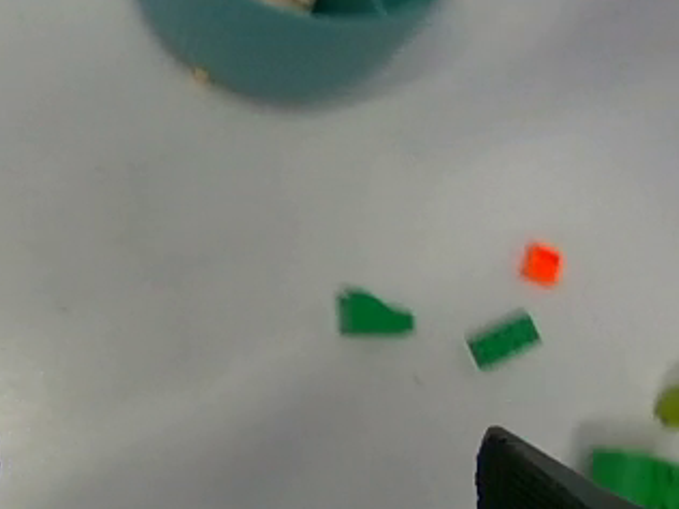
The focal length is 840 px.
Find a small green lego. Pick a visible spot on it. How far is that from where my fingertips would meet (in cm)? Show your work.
Where the fingertips would meet: at (229, 438), depth ≈ 14.9 cm
Small green lego: at (512, 333), depth ≈ 39.5 cm
Ahead = object depth - fingertip depth = 39.5 - 14.9 = 24.6 cm
Right of the fingertips ≈ 12.3 cm
Down from the fingertips ≈ -2.0 cm
Straight-line distance = √(ahead² + right² + down²) = √(24.6² + 12.3² + (-2.0)²) = 27.6 cm
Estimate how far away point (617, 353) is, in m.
0.408
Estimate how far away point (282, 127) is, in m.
0.387
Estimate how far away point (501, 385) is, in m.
0.394
